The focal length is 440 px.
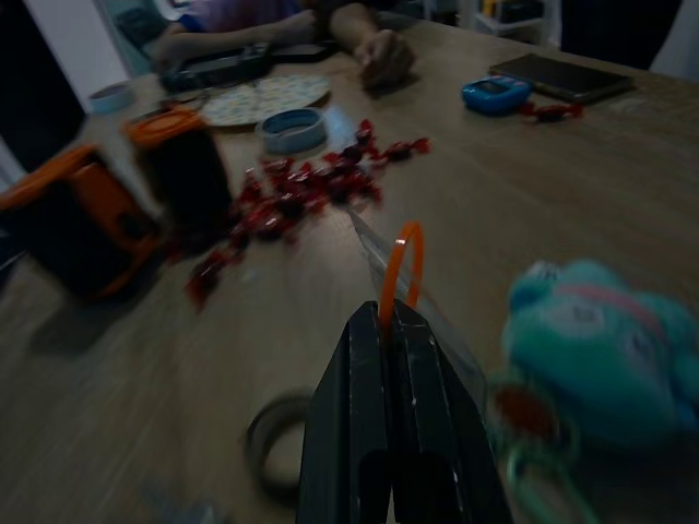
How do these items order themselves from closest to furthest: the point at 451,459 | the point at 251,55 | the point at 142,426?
the point at 451,459
the point at 142,426
the point at 251,55

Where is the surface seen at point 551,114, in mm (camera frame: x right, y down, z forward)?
(200, -149, 440)

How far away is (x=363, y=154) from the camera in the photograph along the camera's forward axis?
437mm

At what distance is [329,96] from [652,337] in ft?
1.78

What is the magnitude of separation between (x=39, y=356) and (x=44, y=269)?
0.06 metres

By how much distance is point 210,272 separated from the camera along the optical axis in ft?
1.09

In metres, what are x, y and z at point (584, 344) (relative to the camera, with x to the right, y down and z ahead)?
(0.091, 0.032, 0.172)

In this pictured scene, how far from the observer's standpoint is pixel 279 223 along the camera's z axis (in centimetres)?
37.0

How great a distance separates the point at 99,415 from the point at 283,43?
82.6cm

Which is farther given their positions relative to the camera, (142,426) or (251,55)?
(251,55)

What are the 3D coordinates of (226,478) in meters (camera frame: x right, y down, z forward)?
(-0.059, 0.102, 0.210)

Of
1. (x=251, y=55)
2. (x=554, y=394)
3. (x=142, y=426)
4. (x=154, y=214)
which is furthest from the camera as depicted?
(x=251, y=55)

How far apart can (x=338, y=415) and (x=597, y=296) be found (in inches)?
6.66

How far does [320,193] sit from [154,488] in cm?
26.8

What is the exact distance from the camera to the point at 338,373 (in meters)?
0.08

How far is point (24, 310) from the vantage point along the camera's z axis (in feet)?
1.13

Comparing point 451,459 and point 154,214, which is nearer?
point 451,459

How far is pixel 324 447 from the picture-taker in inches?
2.70

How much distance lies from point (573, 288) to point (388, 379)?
0.524 feet

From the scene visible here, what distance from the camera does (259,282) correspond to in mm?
323

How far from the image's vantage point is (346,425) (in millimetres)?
70

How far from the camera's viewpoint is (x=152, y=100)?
2.624ft

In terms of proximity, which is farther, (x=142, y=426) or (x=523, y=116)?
(x=523, y=116)
